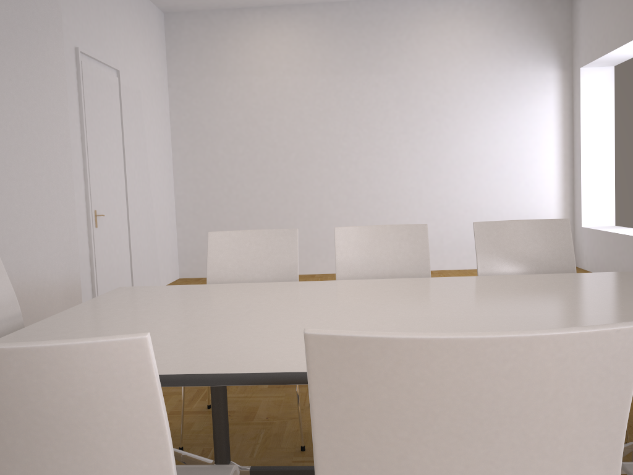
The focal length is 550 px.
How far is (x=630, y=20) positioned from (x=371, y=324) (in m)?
5.34

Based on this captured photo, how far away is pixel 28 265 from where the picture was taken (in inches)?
147

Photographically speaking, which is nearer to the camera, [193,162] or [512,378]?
[512,378]

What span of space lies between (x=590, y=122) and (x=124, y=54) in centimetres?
548

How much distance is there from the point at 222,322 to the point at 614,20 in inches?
230

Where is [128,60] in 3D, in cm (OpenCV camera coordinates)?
(-205, -180, 596)

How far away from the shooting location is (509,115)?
22.8ft

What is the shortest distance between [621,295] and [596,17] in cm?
543

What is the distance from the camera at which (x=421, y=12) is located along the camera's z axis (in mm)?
6945

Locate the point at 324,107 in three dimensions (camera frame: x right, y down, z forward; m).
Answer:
(0.10, -1.54, 7.11)

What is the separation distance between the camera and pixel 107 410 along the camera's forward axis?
835 millimetres

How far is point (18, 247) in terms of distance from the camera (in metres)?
3.63

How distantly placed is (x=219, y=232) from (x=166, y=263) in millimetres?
4305

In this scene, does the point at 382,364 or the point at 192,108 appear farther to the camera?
the point at 192,108

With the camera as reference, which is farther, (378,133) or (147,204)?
(378,133)

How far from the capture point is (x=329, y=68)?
7.07 metres

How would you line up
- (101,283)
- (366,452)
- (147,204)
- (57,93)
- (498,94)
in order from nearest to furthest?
1. (366,452)
2. (57,93)
3. (101,283)
4. (147,204)
5. (498,94)

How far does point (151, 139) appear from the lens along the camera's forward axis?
6.55m

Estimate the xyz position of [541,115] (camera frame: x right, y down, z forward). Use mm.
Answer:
(2852, -1400, 6936)

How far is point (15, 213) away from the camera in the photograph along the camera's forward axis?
3609 millimetres

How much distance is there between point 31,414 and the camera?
0.83 meters

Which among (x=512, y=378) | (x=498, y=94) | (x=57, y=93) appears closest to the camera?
(x=512, y=378)

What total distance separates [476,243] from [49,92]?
10.7 ft
